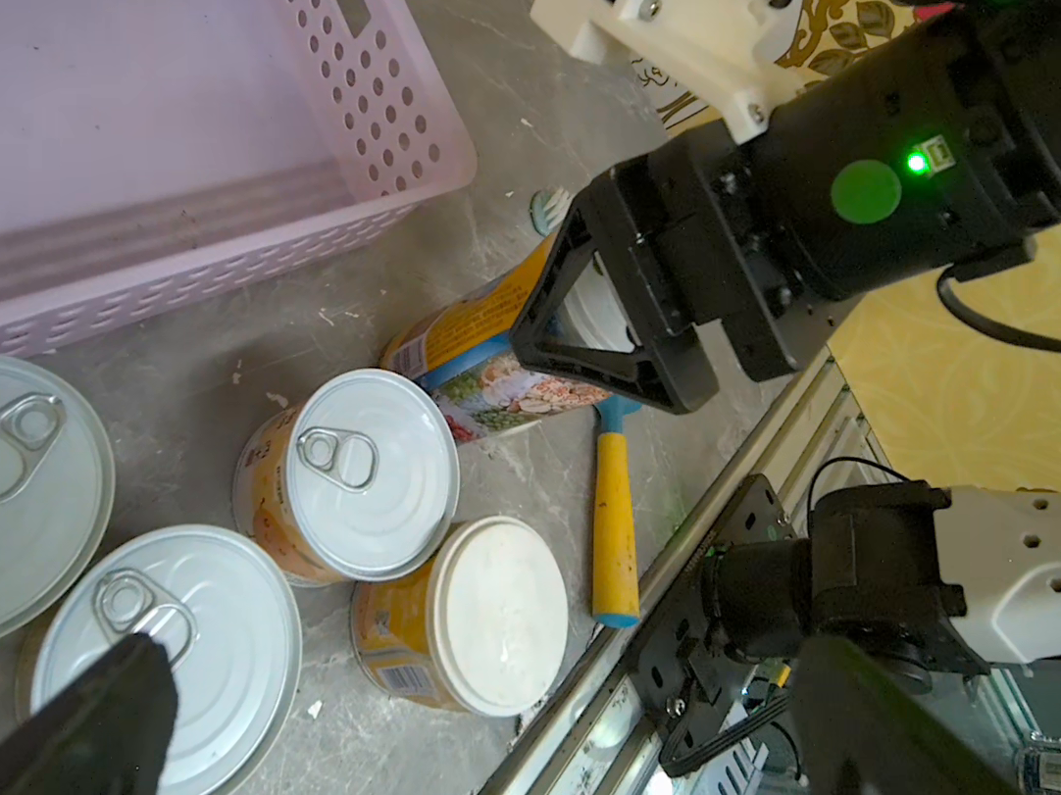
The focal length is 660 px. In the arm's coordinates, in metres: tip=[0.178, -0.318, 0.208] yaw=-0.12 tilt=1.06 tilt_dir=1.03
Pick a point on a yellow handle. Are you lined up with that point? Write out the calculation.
Yellow handle: at (615, 536)
Going straight down, the gripper lands at: (193, 659)
Error right in the picture ≈ 0.236 m
Error up in the picture ≈ 0.056 m
Picture right, in the arm's axes = (cos(yaw), sin(yaw)) = (cos(-0.12), sin(-0.12)) = (0.993, -0.120)
Picture up, in the arm's axes = (-sin(yaw), cos(yaw)) = (0.120, 0.993)
Move = error right · picture right + error up · picture up = 0.236 · (0.993, -0.120) + 0.056 · (0.120, 0.993) = (0.241, 0.027) m
New position = tip + move = (0.178, -0.318) + (0.241, 0.027) = (0.419, -0.291) m
Length of the move = √(0.241² + 0.027²) = 0.243 m
Lined up (within 0.02 m)? 0.243 ≥ 0.02, so no
